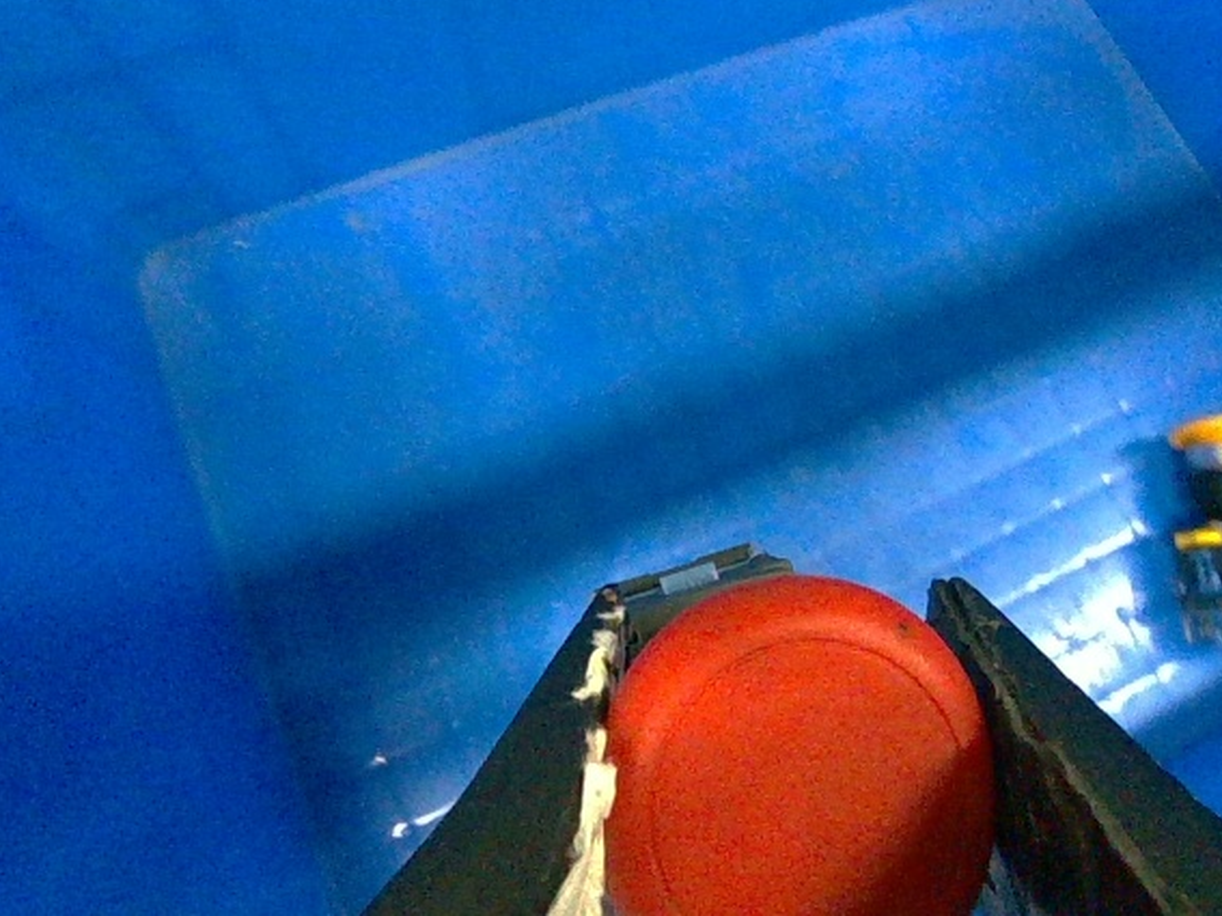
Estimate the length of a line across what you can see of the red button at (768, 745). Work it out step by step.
Actual size: about 3.3 cm
Edges: (610, 745), (988, 745)
Size in pixels = 988 - 610 = 378 px
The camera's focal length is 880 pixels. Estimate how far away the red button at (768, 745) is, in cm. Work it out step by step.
Depth = focal length * actual size / size in pixels = 880 * 3.3 / 378 = 7.7 cm
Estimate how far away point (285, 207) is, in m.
0.300
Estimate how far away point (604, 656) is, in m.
0.082
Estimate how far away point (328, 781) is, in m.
0.253
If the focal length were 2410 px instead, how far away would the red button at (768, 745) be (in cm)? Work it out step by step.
Depth = focal length * actual size / size in pixels = 2410 * 3.3 / 378 = 21.0 cm
